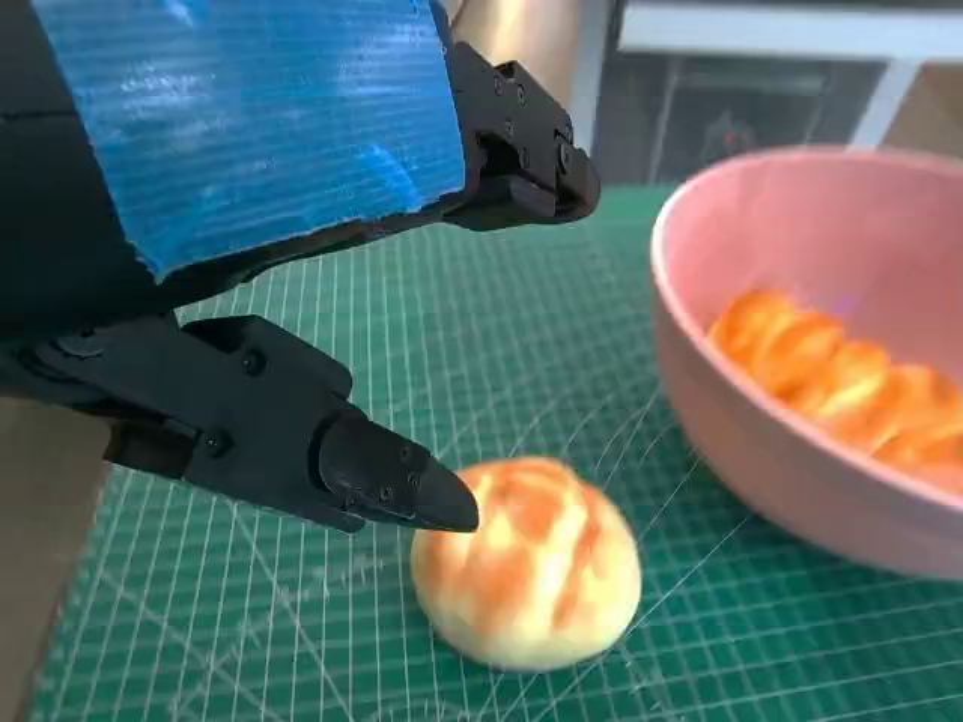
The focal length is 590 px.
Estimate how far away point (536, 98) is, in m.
0.11
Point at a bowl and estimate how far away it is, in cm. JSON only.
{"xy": [783, 438], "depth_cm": 16.7}
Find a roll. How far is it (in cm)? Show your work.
Position in the image: (528, 563)
Edge pixels: (468, 658), (588, 483)
Size in the image = √((588 − 468)² + (658 − 483)²) = 212 px
True size ≈ 7.4 cm
Depth = focal length × true size ÷ size in the image = 590 × 7.4 ÷ 212 = 20.6 cm
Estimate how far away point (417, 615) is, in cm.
22.4
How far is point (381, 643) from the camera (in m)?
0.22
